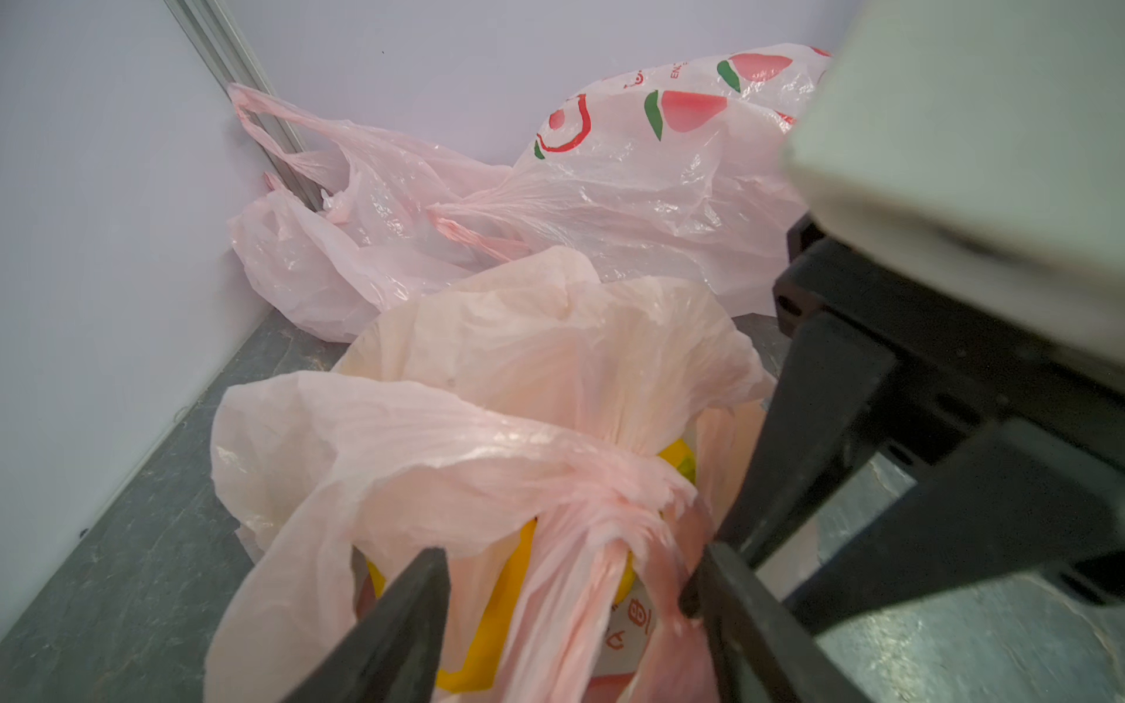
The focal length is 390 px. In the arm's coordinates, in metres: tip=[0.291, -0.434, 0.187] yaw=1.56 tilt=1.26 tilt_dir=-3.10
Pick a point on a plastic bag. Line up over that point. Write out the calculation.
Plastic bag: at (646, 179)
Going straight down, the gripper lands at: (624, 678)
Error right in the picture ≈ 0.059 m
Error up in the picture ≈ 0.290 m
Picture right, in the arm's axes = (cos(yaw), sin(yaw)) = (cos(1.56), sin(1.56)) = (0.011, 1.000)
Picture up, in the arm's axes = (-sin(yaw), cos(yaw)) = (-1.000, 0.011)
Move = error right × picture right + error up × picture up = 0.059 × (0.011, 1.000) + 0.290 × (-1.000, 0.011) = (-0.289, 0.062) m
Target = tip + move = (0.291, -0.434) + (-0.289, 0.062) = (0.002, -0.372) m
Length of the move = √((-0.289)² + 0.062²) = 0.296 m
Lined up before the move (within 0.02 m)? 0.296 ≥ 0.02, so no
